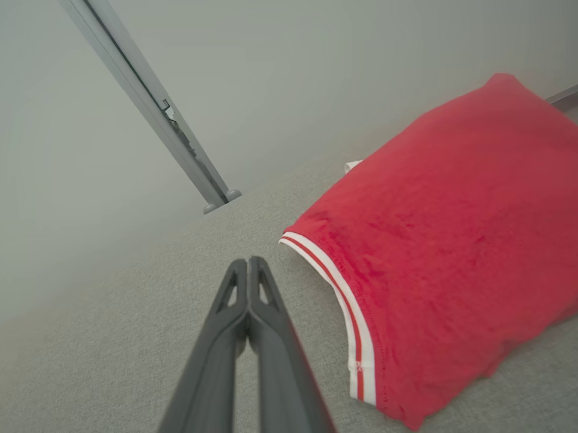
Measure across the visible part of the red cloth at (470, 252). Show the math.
Real span ≈ 16.3 cm
Opposite edges: (394, 138), (528, 339)
Span in the image = √((528 - 394)² + (339 - 138)²) = 242 px
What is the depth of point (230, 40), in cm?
58.5
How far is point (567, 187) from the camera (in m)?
0.17
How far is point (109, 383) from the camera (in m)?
0.29
